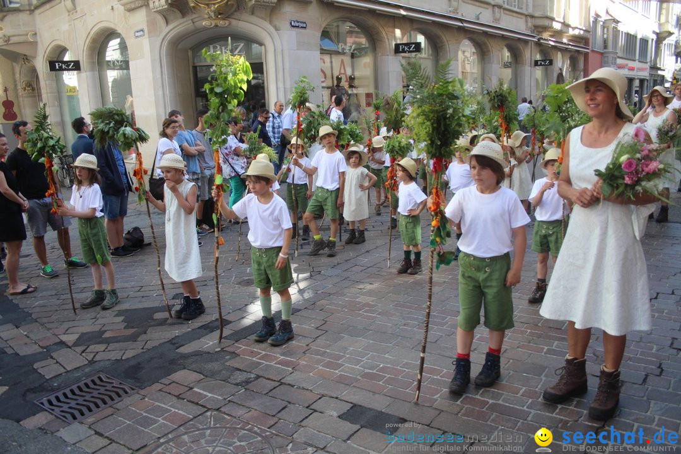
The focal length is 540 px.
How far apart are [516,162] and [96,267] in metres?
6.44

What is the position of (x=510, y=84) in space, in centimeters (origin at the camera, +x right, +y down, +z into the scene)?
(867, -729, 2731)

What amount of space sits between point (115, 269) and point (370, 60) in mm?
12713

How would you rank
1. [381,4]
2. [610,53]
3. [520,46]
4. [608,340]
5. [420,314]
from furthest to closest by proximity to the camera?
[610,53]
[520,46]
[381,4]
[420,314]
[608,340]

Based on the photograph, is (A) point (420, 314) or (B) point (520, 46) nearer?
(A) point (420, 314)

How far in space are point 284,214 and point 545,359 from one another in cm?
269

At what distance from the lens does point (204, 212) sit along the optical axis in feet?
34.8

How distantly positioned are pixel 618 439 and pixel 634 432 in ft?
0.51

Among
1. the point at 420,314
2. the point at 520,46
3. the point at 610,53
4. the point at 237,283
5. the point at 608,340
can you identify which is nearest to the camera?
the point at 608,340

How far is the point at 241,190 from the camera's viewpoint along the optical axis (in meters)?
9.47

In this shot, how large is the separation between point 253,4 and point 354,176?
789cm

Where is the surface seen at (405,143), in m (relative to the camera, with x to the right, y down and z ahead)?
(0.91, -1.17, 7.48)

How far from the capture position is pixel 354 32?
58.0ft

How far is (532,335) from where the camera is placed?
512cm

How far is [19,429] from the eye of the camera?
407 centimetres

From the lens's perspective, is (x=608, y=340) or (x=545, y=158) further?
(x=545, y=158)

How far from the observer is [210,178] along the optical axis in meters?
10.8

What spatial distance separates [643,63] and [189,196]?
5509cm

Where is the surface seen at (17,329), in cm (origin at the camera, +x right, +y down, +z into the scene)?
(-365, 116, 606)

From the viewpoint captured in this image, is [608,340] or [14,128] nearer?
[608,340]

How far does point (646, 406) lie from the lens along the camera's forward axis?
380 centimetres

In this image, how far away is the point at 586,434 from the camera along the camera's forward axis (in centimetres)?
351

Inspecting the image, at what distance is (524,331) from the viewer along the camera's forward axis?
5.21 meters
